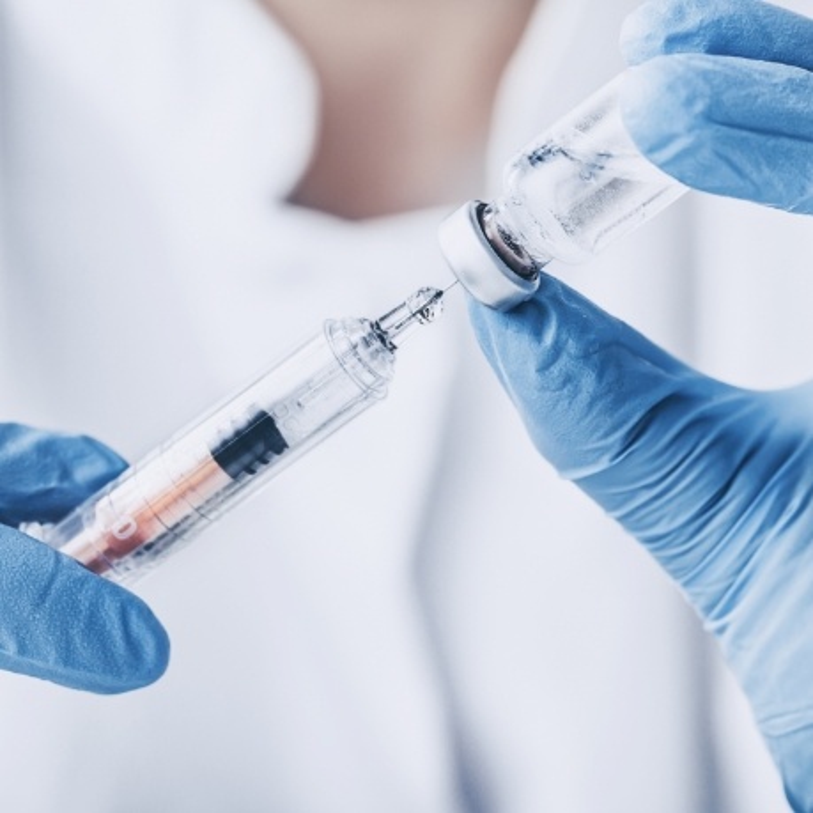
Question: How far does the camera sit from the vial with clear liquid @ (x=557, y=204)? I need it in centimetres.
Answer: 22.8 cm.

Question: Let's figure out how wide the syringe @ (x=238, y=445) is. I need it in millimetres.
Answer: Close to 12 mm.

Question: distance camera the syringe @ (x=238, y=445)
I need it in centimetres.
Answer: Estimated at 25.0 cm.

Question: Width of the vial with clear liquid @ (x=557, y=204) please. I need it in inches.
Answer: 0.6 in, roughly.

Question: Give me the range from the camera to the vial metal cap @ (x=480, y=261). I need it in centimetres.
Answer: Its depth is about 23.0 cm.

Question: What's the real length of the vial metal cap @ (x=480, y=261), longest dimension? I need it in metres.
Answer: My estimate is 0.013 m.

